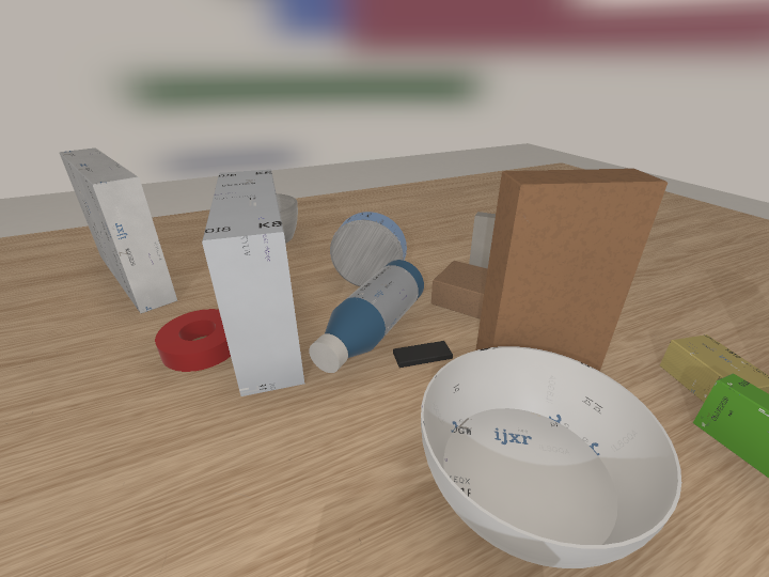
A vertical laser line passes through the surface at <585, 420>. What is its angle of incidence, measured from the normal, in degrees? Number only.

61

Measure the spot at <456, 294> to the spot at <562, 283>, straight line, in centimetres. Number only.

14.1

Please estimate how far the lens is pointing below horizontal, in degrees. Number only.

30

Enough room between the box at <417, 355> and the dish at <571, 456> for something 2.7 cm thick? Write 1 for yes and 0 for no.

1

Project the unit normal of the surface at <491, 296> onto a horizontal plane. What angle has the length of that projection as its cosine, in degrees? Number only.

0

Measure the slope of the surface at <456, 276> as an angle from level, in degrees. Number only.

0

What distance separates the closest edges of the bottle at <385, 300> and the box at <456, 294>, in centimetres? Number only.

1.0

